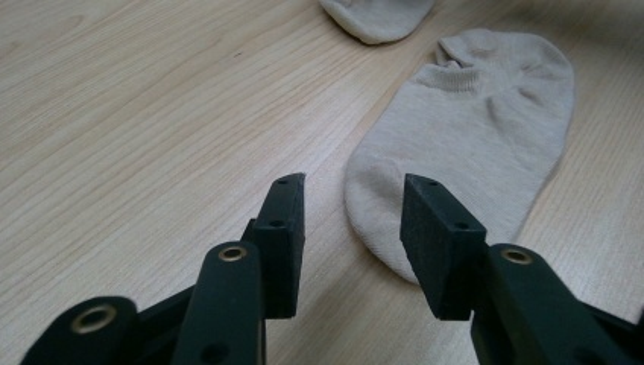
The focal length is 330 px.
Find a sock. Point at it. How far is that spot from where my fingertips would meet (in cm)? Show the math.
Where the fingertips would meet: at (350, 204), depth ≈ 11.4 cm
Sock: at (468, 131), depth ≈ 17.4 cm
Ahead = object depth − fingertip depth = 17.4 − 11.4 = 6.0 cm
Right of the fingertips ≈ 6.8 cm
Down from the fingertips ≈ -3.5 cm
Straight-line distance = √(ahead² + right² + down²) = √(6.0² + 6.8² + (-3.5)²) = 9.7 cm
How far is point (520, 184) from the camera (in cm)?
15.6
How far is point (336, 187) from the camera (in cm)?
15.8
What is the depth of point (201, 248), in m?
0.14
